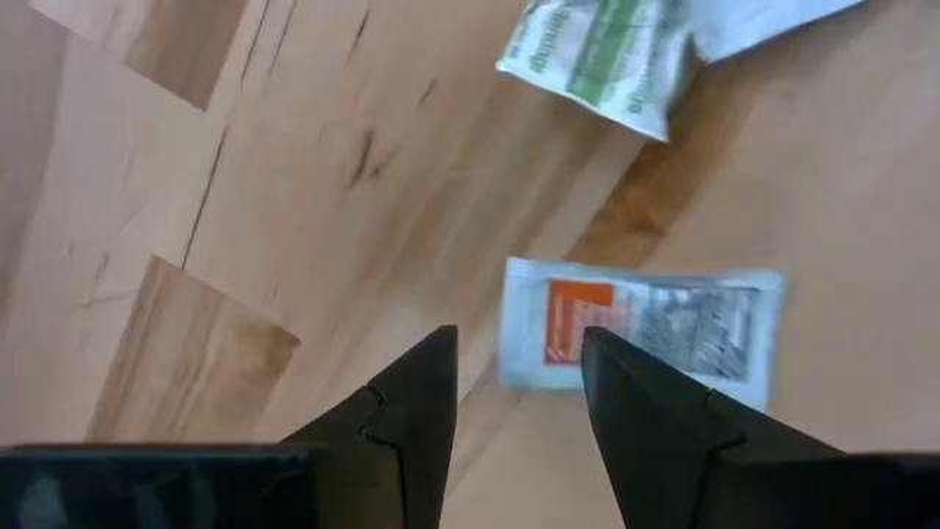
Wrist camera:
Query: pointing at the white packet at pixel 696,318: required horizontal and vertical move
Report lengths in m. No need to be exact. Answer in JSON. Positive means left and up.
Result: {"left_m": -0.04, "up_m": 0.00}
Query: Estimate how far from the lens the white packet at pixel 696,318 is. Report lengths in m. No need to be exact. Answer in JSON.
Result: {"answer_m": 0.12}
